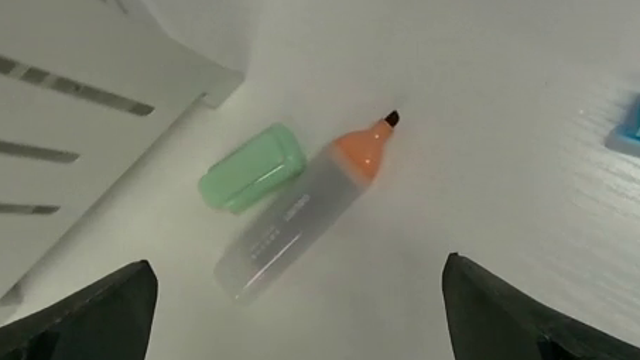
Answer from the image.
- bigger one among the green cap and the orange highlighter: the orange highlighter
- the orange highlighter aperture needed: 2.5 cm
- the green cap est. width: 2.2 cm
